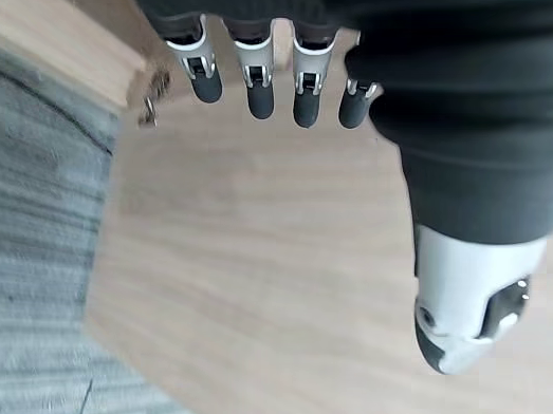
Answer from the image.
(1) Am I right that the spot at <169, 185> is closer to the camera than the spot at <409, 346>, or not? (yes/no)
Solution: No
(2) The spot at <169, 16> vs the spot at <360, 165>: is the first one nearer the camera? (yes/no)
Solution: Yes
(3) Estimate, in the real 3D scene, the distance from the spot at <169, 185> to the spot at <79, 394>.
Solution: Approx. 0.535 m
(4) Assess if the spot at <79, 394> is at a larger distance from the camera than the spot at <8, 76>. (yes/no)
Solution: Yes
